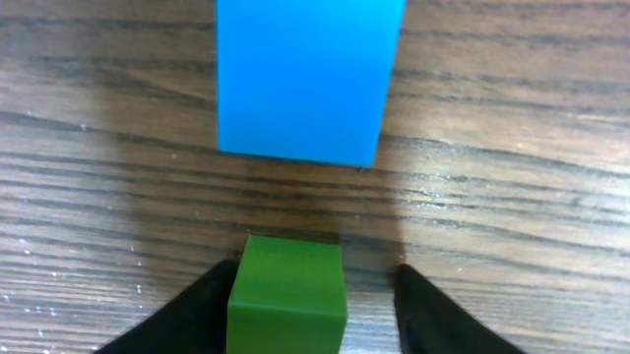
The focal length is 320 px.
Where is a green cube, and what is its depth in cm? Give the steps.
Pixel: (286, 289)
Edge pixels: (230, 294), (346, 294)
Size in pixels = 346 - 230 = 116 px
Physical size ≈ 2.6 cm
Depth = focal length · physical size / size in pixels = 320 · 2.6 / 116 = 7.2 cm
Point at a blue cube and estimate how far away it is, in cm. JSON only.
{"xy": [306, 80], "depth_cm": 4.9}
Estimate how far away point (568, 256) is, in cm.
9.5
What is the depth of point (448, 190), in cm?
8.6
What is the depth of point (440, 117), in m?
0.08
